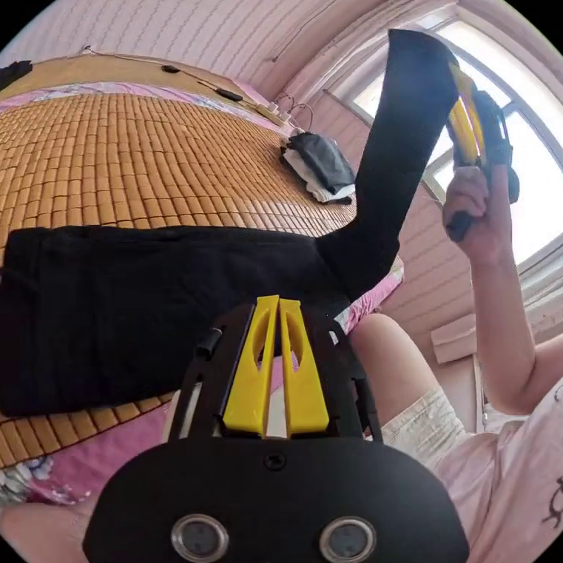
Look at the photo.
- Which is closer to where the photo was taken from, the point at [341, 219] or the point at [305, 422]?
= point at [305, 422]
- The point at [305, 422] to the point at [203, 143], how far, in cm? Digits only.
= 61.0
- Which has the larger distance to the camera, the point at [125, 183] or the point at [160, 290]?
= point at [125, 183]
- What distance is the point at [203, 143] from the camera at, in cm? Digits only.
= 45.8
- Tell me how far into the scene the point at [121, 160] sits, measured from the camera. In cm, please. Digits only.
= 28.4
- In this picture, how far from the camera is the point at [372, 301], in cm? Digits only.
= 57.9
